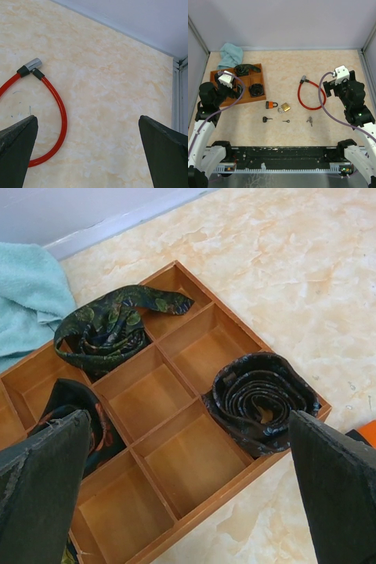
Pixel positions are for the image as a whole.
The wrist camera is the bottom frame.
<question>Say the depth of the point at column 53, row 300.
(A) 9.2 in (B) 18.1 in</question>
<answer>(B)</answer>
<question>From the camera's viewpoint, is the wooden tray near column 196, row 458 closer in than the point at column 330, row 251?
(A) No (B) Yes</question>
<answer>(B)</answer>
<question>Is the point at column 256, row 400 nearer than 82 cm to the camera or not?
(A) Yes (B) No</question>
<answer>(A)</answer>
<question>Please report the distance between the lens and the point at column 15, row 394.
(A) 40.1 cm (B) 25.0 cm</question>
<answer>(A)</answer>
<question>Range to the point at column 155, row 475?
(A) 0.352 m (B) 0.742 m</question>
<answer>(A)</answer>
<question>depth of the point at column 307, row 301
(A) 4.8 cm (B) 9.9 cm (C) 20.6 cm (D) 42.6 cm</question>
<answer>(D)</answer>
